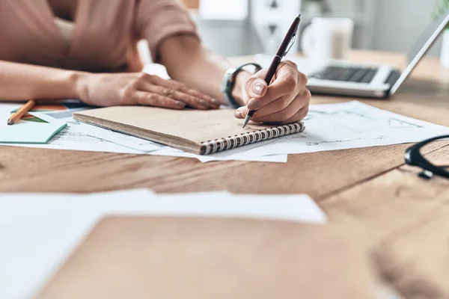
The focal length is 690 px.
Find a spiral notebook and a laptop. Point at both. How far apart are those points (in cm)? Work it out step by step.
Spiral notebook: at (185, 126), depth ≈ 70.7 cm
Laptop: at (368, 73), depth ≈ 108.2 cm
Difference in the image plane ≈ 28.1 cm
Depth difference = 108.2 - 70.7 = 37.5 cm
Total distance = √(difference in the image plane² + depth difference²) = √(28.1² + 37.5²) = 46.9 cm
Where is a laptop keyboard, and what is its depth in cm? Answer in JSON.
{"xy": [346, 74], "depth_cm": 105.5}
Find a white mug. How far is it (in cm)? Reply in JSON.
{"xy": [328, 38], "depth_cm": 129.4}
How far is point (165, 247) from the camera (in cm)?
51.4
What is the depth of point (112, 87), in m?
0.803
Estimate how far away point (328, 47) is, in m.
1.303
